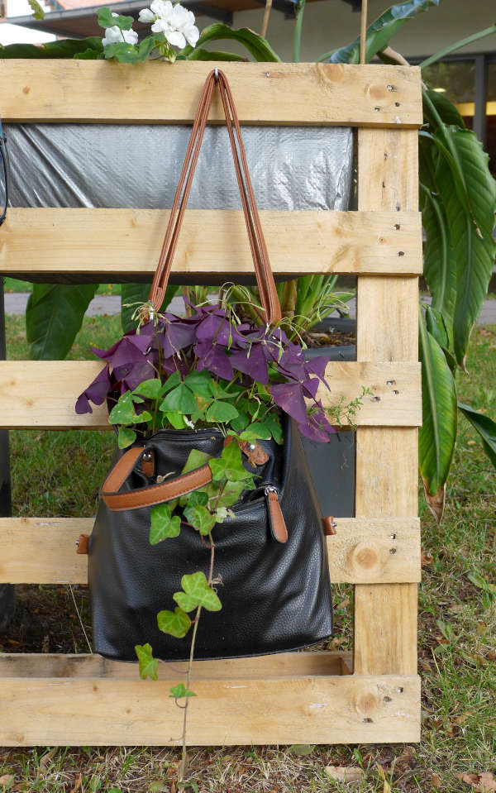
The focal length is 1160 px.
- estimated depth of the leather strap loop at 245,200: 1.39 m.
- estimated depth of the black leather handbag: 1.32 m.
- estimated depth of the green plant leaf at 436,418: 1.83 m.
- estimated depth of the ivy stem at 191,663: 1.35 m.
